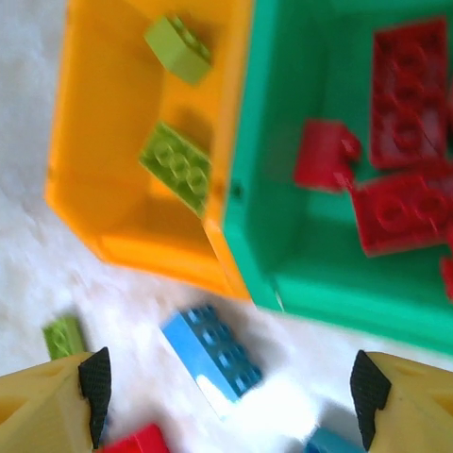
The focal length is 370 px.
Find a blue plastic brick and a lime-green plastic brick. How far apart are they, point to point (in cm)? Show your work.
Blue plastic brick: pixel (218, 362), depth ≈ 21.2 cm
Lime-green plastic brick: pixel (180, 51), depth ≈ 22.7 cm
Offset across the image ≈ 18.7 cm
Depth offset = 22.7 - 21.2 = 1.5 cm
Distance = sqrt(offset across the image^2 + depth offset^2) = sqrt(18.7^2 + 1.5^2) = 18.8 cm
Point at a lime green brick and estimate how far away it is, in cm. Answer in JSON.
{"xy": [62, 334], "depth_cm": 30.6}
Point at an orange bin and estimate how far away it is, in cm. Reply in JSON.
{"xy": [117, 92], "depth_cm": 23.6}
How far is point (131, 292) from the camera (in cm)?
28.5
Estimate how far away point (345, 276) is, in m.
0.174
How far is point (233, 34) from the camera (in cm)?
15.4
